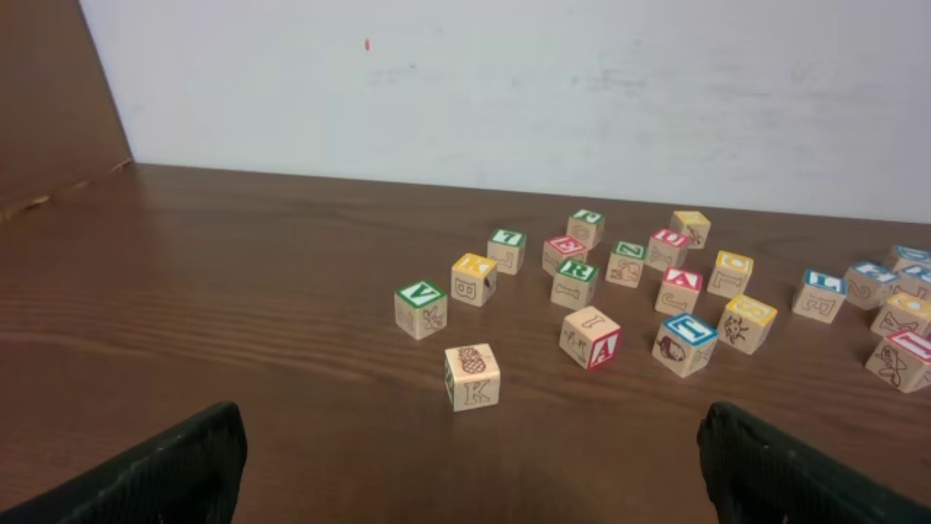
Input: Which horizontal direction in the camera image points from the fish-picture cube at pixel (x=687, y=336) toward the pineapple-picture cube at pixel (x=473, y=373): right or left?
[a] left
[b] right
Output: [a]
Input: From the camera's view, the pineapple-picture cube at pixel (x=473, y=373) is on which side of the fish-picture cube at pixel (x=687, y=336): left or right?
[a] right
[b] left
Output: [b]
